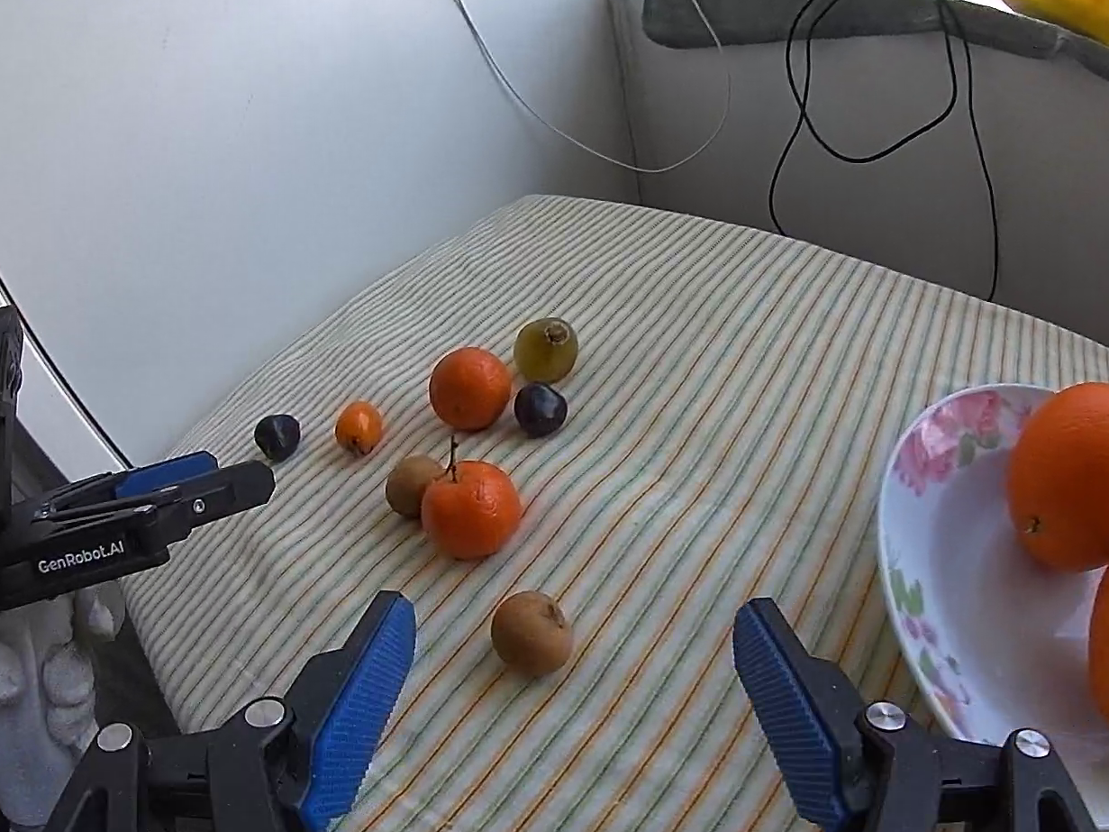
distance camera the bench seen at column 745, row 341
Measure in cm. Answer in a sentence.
The range from the camera to the bench seen at column 745, row 341 is 27.2 cm.
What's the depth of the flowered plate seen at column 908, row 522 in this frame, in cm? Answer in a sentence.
From the lens, the flowered plate seen at column 908, row 522 is about 15.5 cm away.
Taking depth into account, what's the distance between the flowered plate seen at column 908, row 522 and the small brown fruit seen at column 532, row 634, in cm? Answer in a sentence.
The straight-line distance between the flowered plate seen at column 908, row 522 and the small brown fruit seen at column 532, row 634 is 12.6 cm.
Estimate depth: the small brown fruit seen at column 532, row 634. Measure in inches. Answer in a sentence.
The small brown fruit seen at column 532, row 634 appears at a camera distance of 6.4 in.
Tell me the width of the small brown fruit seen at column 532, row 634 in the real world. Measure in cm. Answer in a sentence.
Side to side, the width of the small brown fruit seen at column 532, row 634 is about 2.5 cm.
